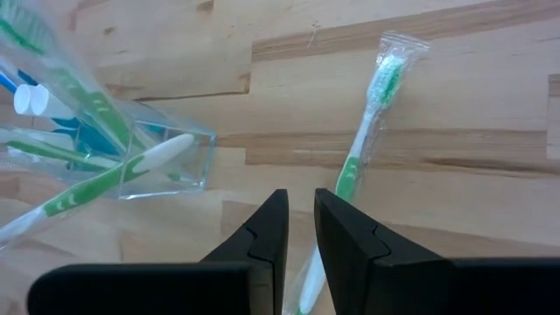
**Question:** Report the depth value at the point at 263,18. No need to be exact.
**Answer:** I'd estimate 229 mm.

**Question:** What's the depth to the point at 528,154? No need to be exact.
**Answer:** About 149 mm from the camera.

**Question:** In this picture, how far from the camera is the point at 58,231? No need to be exact.
**Answer:** Somewhere near 350 mm.

**Question:** Say the depth of the point at 455,175. No need to be exact.
**Answer:** Somewhere near 164 mm.

**Question:** Does the point at 545,192 fall at a range of less than 100 mm from the camera? (Y/N)
**Answer:** N

**Question:** Measure the point at 263,18 to the point at 58,231, straight line. No need to be exact.
**Answer:** roughly 353 mm

